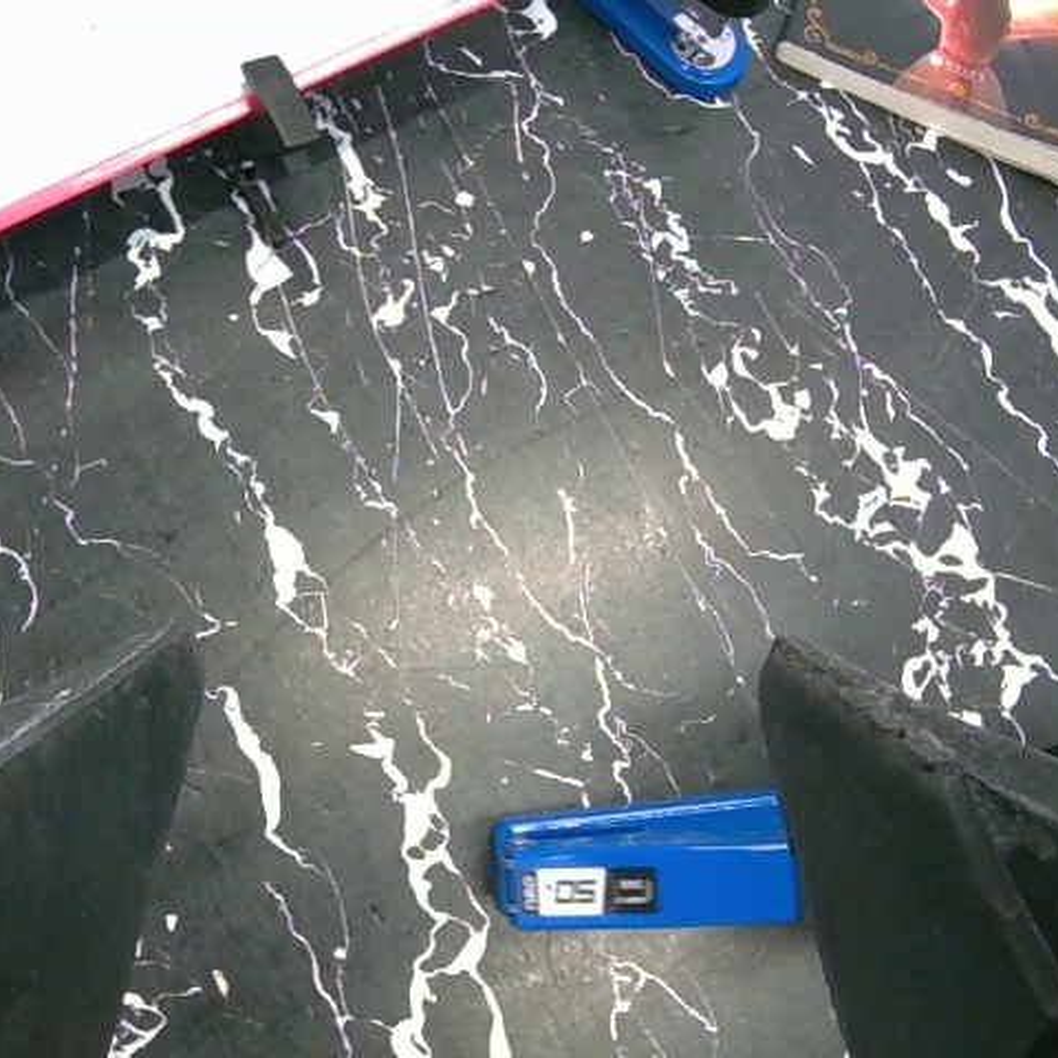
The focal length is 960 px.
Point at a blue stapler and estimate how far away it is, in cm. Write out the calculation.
Location: (657, 865)
Edge pixels: (641, 806), (649, 926)
Size in the image = √((649 - 641)² + (926 - 806)²) = 120 px
Real size ≈ 3.5 cm
Distance from the camera = focal length × real size / size in the image = 960 × 3.5 / 120 = 28.0 cm
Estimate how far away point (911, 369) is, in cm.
37.4
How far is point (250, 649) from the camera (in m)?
0.317
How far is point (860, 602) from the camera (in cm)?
34.9
